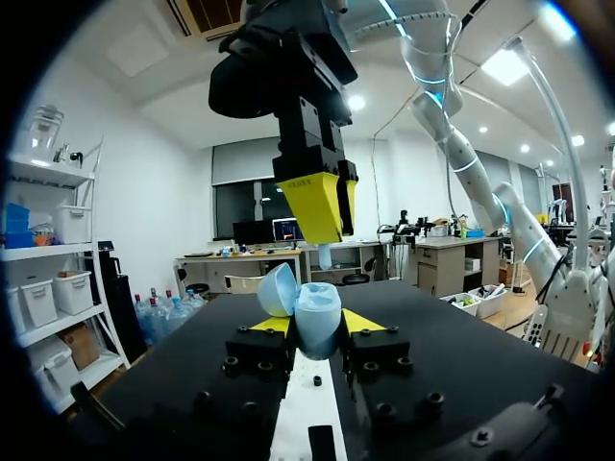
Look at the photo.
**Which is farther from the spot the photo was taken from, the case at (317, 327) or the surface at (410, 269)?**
Probably the surface at (410, 269).

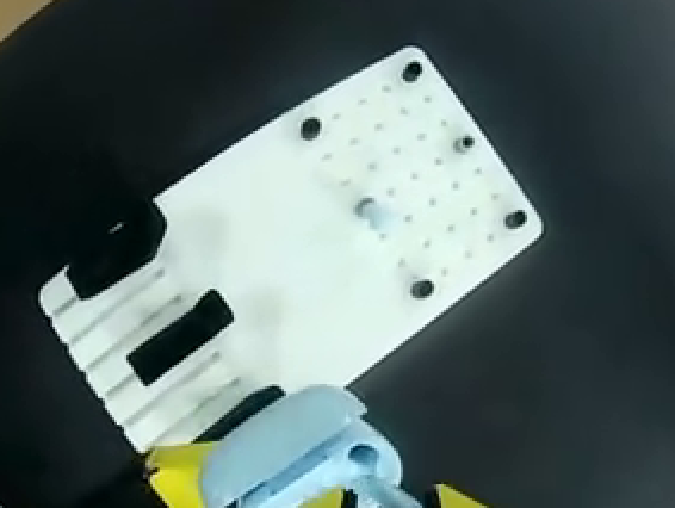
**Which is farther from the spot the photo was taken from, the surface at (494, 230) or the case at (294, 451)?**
Probably the surface at (494, 230).

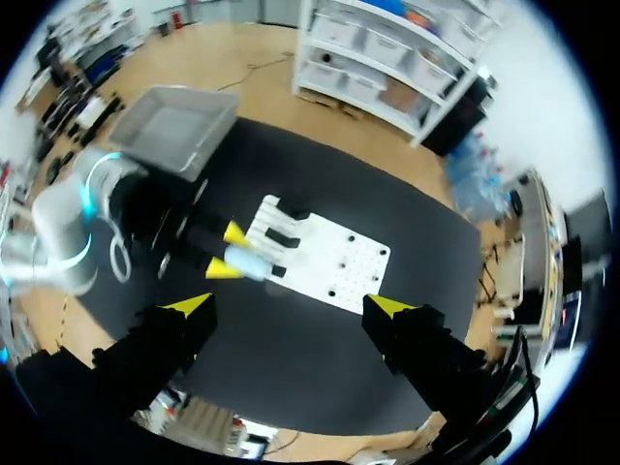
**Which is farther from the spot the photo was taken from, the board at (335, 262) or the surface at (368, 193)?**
Probably the surface at (368, 193).

